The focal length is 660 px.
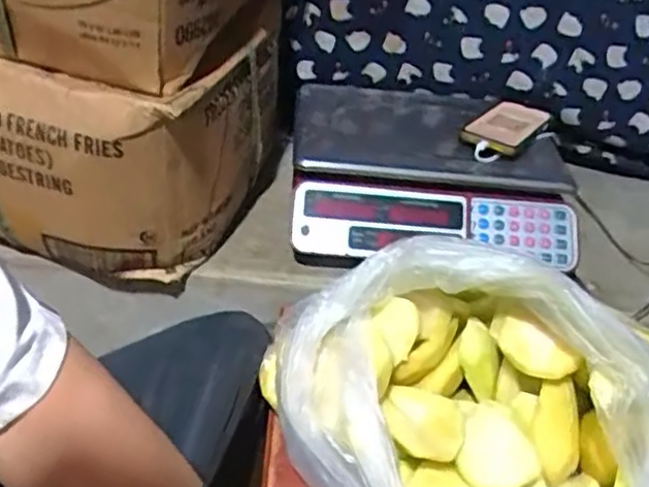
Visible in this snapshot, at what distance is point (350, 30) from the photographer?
3.063 feet

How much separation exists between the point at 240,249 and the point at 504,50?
48.3cm

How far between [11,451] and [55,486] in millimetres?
30

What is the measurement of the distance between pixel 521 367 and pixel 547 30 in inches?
20.84

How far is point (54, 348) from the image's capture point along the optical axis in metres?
0.362

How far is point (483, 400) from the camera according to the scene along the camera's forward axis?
0.624 meters

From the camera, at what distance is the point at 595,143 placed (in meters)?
1.021

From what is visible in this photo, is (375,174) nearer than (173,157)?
No

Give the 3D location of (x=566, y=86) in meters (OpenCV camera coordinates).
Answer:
(0.351, -0.228, 0.960)

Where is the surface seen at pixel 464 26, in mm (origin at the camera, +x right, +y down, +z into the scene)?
(194, -301, 917)

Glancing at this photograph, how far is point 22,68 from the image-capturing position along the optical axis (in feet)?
2.056

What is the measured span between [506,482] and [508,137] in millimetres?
465

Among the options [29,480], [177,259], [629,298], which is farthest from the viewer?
[629,298]

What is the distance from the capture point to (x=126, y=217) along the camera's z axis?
0.678m

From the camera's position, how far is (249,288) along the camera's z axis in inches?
30.36

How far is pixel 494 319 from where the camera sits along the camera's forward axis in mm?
652

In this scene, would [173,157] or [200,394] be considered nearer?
[200,394]

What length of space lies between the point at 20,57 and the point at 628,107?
818 mm

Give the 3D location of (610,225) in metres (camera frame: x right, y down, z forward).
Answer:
(0.412, -0.026, 0.955)

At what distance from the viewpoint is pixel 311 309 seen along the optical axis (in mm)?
593

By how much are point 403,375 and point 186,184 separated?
290mm

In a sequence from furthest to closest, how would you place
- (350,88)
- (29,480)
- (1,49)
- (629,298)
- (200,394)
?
(350,88) → (629,298) → (1,49) → (200,394) → (29,480)

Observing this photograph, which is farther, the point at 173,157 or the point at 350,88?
the point at 350,88
